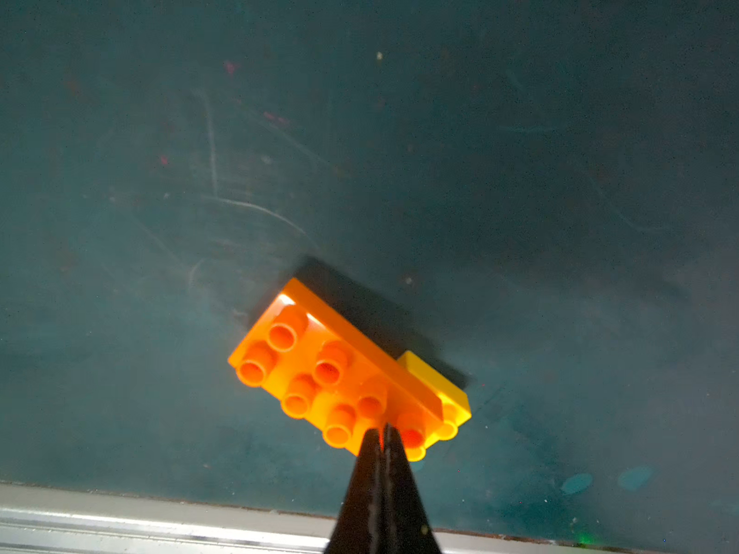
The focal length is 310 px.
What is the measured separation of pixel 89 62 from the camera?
73mm

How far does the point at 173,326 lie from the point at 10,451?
113mm

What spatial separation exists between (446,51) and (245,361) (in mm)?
92

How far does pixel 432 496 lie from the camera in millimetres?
164

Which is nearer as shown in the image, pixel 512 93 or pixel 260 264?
pixel 512 93

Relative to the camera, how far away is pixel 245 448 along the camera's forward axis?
0.466ft

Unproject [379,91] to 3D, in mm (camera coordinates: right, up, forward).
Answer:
(2, 43, 77)

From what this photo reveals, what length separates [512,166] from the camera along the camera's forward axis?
0.086 m

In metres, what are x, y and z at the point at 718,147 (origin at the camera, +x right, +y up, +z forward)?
(0.095, 0.033, 0.085)

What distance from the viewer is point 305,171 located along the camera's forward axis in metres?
0.085

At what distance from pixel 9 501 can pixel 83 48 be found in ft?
0.694

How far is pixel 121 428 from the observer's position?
134mm

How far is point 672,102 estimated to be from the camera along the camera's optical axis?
7.9cm

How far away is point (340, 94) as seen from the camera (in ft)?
0.252

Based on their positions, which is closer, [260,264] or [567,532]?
[260,264]

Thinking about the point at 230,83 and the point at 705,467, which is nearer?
the point at 230,83

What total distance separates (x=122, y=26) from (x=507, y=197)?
0.103 m

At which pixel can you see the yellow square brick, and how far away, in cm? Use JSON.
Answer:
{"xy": [432, 379], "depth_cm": 10.9}
